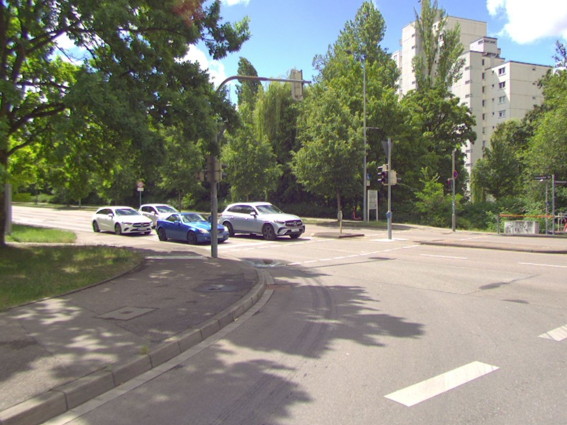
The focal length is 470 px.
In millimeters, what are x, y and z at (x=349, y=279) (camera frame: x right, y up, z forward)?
(1383, -1360, 9999)

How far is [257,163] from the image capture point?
3488cm

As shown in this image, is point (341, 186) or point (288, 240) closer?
point (288, 240)

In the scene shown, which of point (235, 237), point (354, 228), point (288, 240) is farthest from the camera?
point (354, 228)

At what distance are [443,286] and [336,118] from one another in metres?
22.2

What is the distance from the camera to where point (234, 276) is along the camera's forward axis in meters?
9.53

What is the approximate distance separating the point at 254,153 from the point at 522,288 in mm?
27987

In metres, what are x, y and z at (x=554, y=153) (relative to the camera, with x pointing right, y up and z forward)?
(19.04, 3.99, 33.79)

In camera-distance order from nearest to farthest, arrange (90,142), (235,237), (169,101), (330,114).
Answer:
1. (169,101)
2. (90,142)
3. (235,237)
4. (330,114)

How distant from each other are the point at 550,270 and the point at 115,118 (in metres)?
10.4

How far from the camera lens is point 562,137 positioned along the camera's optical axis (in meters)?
34.9

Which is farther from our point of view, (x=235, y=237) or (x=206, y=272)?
(x=235, y=237)

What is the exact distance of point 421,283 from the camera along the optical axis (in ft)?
31.7

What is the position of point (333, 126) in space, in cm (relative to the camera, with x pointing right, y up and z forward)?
(322, 541, 3071)

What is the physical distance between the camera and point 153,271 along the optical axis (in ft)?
33.2

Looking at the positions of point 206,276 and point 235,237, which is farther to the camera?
point 235,237

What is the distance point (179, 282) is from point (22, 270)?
3094 mm

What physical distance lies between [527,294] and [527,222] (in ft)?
93.7

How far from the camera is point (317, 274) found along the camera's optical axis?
1071 centimetres

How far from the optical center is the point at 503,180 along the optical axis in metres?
49.2

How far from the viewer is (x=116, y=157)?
630 inches

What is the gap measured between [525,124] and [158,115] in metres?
48.5

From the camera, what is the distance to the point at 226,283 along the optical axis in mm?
8641
